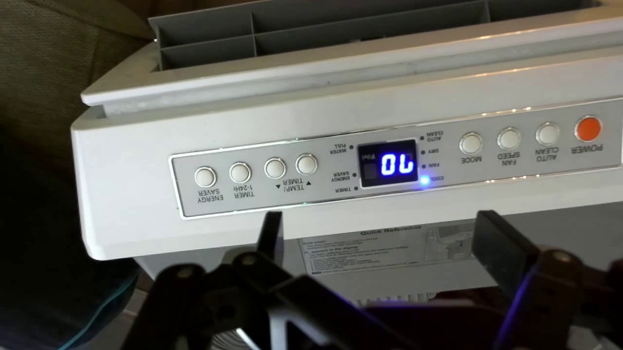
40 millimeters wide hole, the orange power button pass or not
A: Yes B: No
A
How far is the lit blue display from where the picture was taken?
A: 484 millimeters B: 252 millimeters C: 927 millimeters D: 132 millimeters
B
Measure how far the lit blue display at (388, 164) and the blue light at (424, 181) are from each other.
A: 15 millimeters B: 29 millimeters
B
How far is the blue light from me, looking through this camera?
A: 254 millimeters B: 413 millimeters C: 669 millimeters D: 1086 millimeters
A
